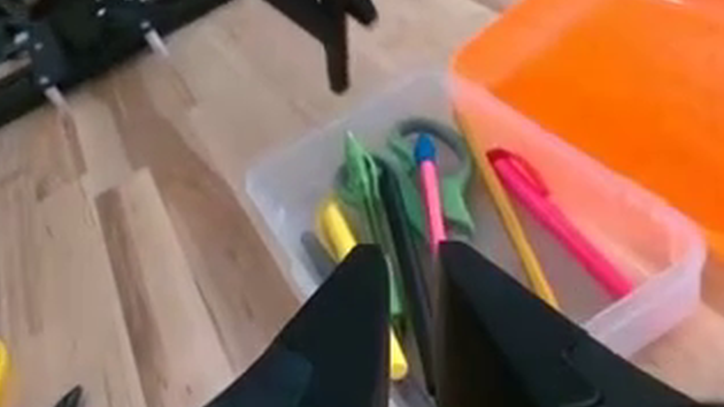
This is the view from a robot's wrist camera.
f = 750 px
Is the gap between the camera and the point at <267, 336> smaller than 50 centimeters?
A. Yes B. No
A. Yes
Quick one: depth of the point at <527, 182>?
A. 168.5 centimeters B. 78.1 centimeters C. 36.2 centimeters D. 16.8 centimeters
C. 36.2 centimeters
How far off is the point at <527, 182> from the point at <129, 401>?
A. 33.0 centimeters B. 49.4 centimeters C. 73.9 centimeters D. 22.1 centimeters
D. 22.1 centimeters
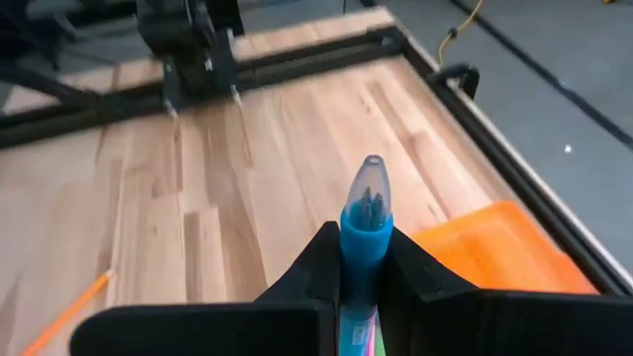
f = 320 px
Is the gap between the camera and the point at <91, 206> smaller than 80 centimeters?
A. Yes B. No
A. Yes
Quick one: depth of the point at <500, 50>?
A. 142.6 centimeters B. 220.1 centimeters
B. 220.1 centimeters
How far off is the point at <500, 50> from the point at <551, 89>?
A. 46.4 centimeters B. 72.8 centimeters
A. 46.4 centimeters
